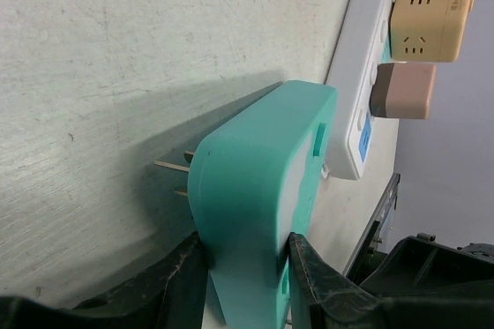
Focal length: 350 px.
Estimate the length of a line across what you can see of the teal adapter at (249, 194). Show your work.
True span ~ 11.5 cm
Edges: (222, 309), (275, 89)
Span in the image = sqrt((275 - 222)**2 + (309 - 89)**2) = 226 px
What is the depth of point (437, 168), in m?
0.725
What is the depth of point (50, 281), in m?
0.104
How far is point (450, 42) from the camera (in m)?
0.297
